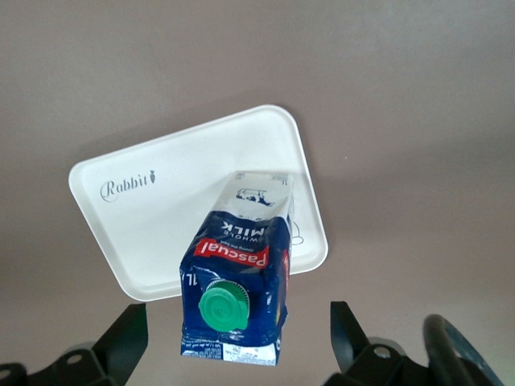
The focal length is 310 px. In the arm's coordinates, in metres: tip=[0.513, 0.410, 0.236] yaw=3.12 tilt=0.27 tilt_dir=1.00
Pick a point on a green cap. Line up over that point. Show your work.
Green cap: pixel (224, 301)
Where the gripper would land: (263, 221)
Error right in the picture ~ -0.016 m
Error up in the picture ~ -0.020 m
Picture right, in the arm's axes = (cos(yaw), sin(yaw)) = (cos(3.12), sin(3.12)) = (-1.000, 0.022)
Picture up, in the arm's axes = (-sin(yaw), cos(yaw)) = (-0.022, -1.000)
Move = error right * picture right + error up * picture up = -0.016 * (-1.000, 0.022) + (-0.020) * (-0.022, -1.000) = (0.016, 0.020) m
Goal = tip + move = (0.513, 0.410) + (0.016, 0.020) = (0.529, 0.430) m
Length of the move = sqrt(0.016**2 + 0.020**2) = 0.026 m
Lined up before moving (within 0.02 m)? 0.026 >= 0.02, so no
